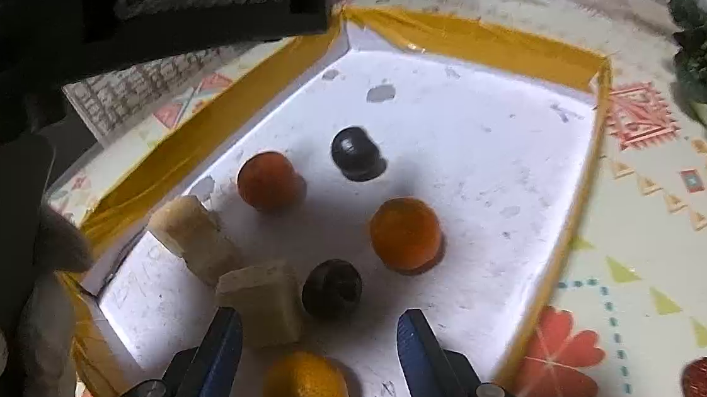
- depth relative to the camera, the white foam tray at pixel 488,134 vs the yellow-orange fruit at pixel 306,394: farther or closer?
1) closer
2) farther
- 2)
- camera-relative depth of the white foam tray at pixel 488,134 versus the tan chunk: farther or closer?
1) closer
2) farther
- 2)
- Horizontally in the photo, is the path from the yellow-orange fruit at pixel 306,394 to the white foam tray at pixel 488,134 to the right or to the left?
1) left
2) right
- 2)
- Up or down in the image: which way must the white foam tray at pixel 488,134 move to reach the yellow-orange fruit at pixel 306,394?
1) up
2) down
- 2)
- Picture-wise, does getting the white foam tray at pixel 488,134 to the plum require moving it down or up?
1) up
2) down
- 2)
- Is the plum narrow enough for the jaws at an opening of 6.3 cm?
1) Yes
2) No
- 1)
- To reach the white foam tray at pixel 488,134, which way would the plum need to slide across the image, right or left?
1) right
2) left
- 1)
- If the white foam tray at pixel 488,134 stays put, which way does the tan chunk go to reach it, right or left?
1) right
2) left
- 1)
